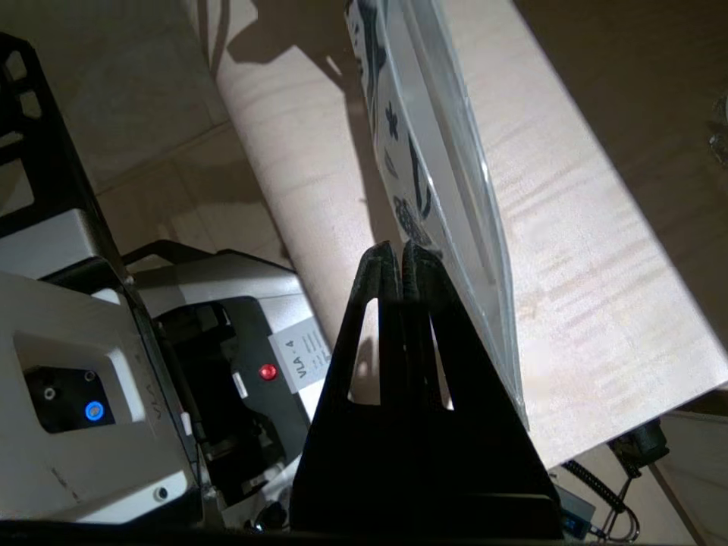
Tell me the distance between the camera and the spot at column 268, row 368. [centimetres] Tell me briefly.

About 81.0 centimetres from the camera.

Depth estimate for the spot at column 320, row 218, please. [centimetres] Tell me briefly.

Approximately 31.2 centimetres.

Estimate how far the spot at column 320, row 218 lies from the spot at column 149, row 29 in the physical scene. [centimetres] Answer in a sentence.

I get 126.5 centimetres.

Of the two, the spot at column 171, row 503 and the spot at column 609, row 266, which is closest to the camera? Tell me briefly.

Looks like the spot at column 609, row 266.

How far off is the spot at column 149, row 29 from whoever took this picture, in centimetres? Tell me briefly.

Maybe 128.0 centimetres.

